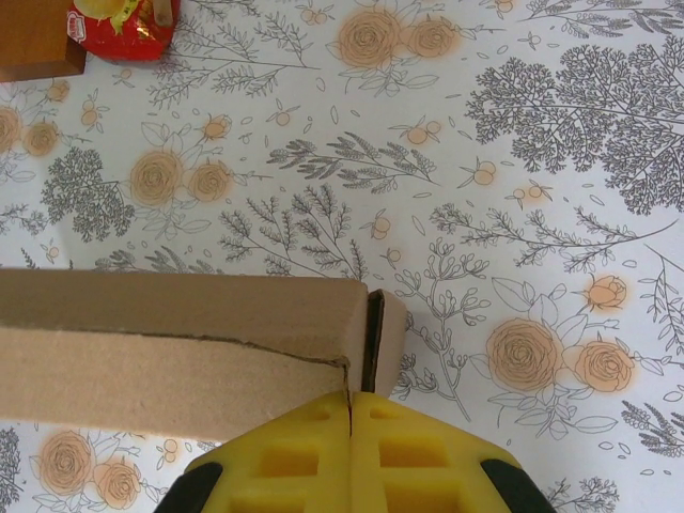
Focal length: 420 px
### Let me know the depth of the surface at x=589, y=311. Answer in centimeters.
around 22.5 cm

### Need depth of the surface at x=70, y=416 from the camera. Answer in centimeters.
around 11.7 cm

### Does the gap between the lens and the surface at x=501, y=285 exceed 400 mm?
no

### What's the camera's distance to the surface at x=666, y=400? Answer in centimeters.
around 21.2 cm

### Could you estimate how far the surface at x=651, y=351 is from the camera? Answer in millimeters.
around 217 mm

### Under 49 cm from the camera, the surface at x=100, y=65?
yes

